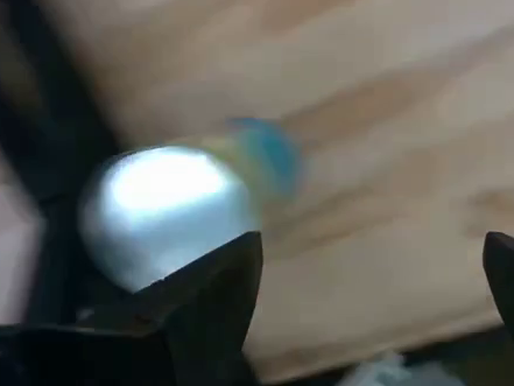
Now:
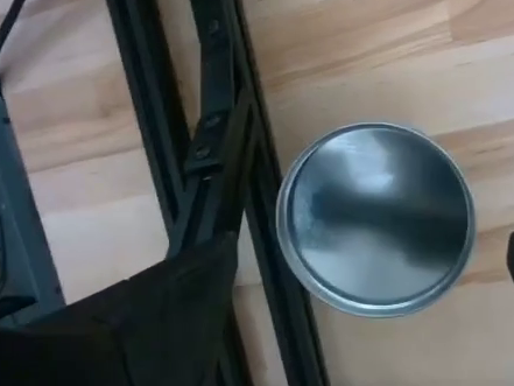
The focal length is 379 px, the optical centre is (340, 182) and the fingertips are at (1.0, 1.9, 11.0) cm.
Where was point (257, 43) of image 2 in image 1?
[80, 64]
